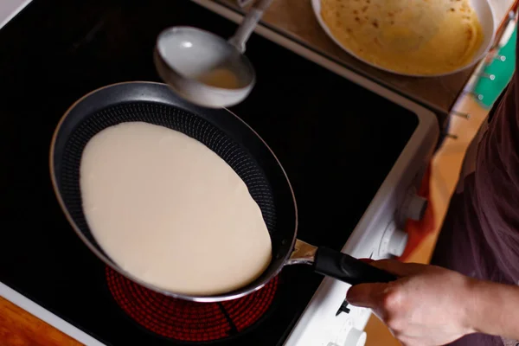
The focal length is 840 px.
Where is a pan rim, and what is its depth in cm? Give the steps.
Pixel: (128, 274)
Opposite edges: (52, 139), (270, 279)
Size in the image = √((270 - 52)² + (279 - 139)²) = 259 px
True size ≈ 22.5 cm
Distance = focal length × true size / size in the image = 840 × 22.5 / 259 = 73.0 cm
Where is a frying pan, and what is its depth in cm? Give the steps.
Pixel: (219, 142)
Opposite edges: (68, 111), (393, 277)
Size in the image = √((393 - 68)² + (277 - 111)²) = 365 px
True size ≈ 36.7 cm
Distance = focal length × true size / size in the image = 840 × 36.7 / 365 = 84.5 cm
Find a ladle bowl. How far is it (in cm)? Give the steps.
Pixel: (203, 67)
Opposite edges: (156, 42), (250, 91)
Size in the image = √((250 - 156)² + (91 - 42)²) = 106 px
True size ≈ 9.8 cm
Distance = focal length × true size / size in the image = 840 × 9.8 / 106 = 77.7 cm
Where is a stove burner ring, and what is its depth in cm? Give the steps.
Pixel: (189, 311)
Opposite edges: (117, 303), (260, 317)
Size in the image = √((260 - 117)² + (317 - 303)²) = 144 px
True size ≈ 13.1 cm
Distance = focal length × true size / size in the image = 840 × 13.1 / 144 = 76.4 cm
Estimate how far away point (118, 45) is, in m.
0.93
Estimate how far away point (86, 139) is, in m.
0.81
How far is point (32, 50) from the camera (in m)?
0.89
